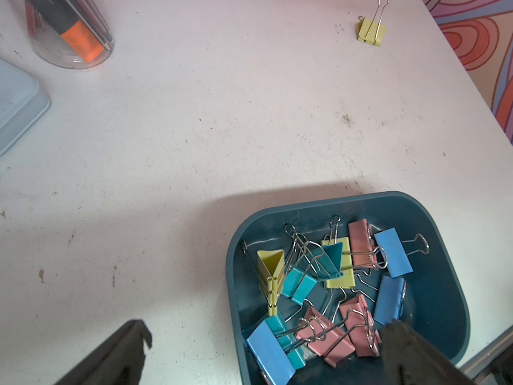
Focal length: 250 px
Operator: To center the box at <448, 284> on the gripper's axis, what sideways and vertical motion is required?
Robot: The gripper should go 20.5 centimetres right and 12.2 centimetres down.
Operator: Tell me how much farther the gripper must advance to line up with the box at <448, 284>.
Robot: I'd say 14.4 centimetres.
